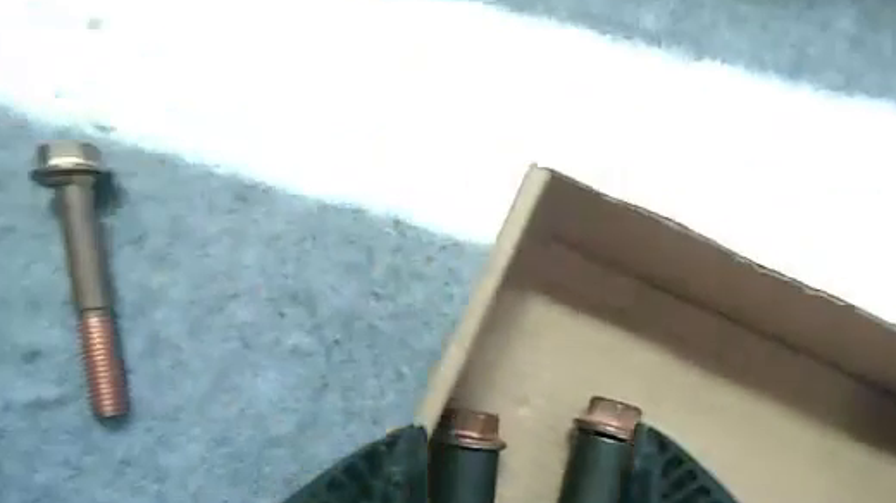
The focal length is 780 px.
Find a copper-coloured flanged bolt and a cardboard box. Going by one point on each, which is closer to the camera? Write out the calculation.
Copper-coloured flanged bolt: pixel (68, 166), depth ~ 20.2 cm
Cardboard box: pixel (865, 441), depth ~ 23.0 cm
Depths: 20.2 < 23.0
Closer: copper-coloured flanged bolt
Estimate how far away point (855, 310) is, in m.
0.19
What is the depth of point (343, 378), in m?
0.22
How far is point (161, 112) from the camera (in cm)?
22.3
